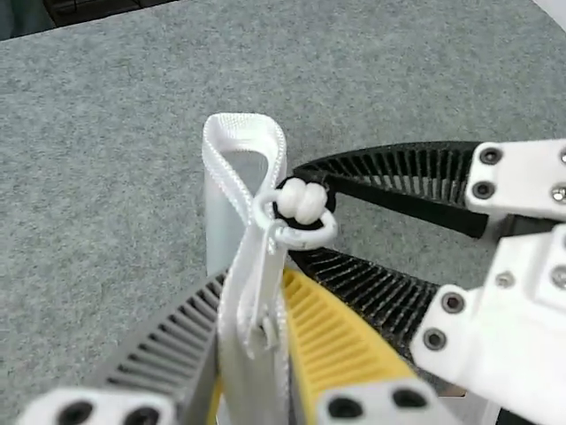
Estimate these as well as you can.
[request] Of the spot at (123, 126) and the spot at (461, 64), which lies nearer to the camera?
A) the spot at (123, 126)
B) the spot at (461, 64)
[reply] A
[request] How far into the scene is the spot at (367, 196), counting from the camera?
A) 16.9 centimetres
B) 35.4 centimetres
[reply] A
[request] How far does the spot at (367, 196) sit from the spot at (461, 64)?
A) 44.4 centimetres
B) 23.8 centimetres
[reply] A
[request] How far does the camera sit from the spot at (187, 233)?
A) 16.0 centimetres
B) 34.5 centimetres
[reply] B
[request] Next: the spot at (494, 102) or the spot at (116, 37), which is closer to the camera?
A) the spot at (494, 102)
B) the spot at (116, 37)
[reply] B
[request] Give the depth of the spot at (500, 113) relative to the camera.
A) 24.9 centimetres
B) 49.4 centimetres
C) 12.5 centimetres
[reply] B
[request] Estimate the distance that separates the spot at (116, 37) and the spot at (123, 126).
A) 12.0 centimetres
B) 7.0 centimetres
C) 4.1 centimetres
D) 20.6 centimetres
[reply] A
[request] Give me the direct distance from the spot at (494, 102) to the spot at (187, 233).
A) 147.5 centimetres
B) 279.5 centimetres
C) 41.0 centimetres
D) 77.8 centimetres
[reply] C
